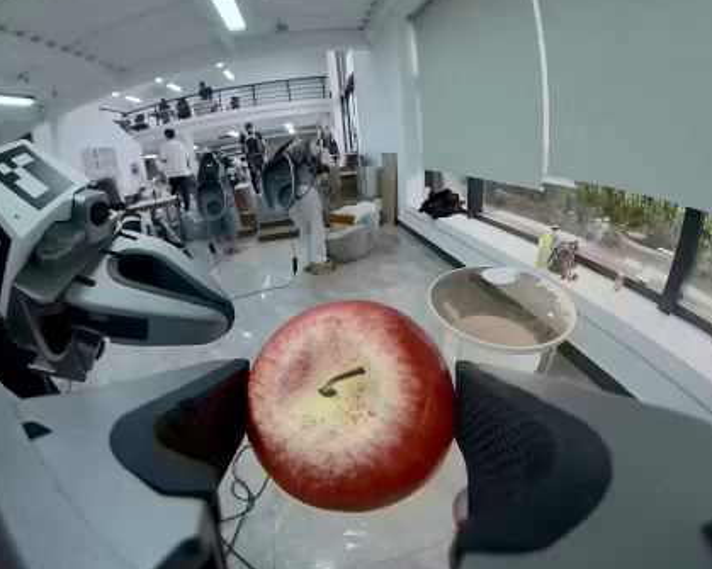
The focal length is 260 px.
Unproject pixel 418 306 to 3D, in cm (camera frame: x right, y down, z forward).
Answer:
(47.1, 17.2, 192.9)

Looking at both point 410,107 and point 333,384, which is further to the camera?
point 410,107

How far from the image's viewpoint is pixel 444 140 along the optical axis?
2.266 meters

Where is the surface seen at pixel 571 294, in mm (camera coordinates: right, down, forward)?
(1117, 95, 1133)

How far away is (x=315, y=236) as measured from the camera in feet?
7.548

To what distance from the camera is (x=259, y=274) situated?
8.414ft

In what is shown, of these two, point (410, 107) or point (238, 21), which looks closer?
point (238, 21)

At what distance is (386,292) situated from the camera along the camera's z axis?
2117 millimetres

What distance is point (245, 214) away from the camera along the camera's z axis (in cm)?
355.6

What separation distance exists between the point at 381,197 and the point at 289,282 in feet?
7.569

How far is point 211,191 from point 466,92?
110.25 inches

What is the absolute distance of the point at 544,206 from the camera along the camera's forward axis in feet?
5.198

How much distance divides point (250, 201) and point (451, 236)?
2883mm

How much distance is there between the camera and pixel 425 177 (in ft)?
9.766

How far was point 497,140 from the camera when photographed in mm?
1611

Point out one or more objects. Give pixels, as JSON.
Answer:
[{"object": "apple", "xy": [349, 406]}]

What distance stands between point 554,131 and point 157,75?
16.141 ft

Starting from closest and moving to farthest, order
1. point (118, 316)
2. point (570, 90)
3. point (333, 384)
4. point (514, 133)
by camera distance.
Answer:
point (333, 384), point (118, 316), point (570, 90), point (514, 133)
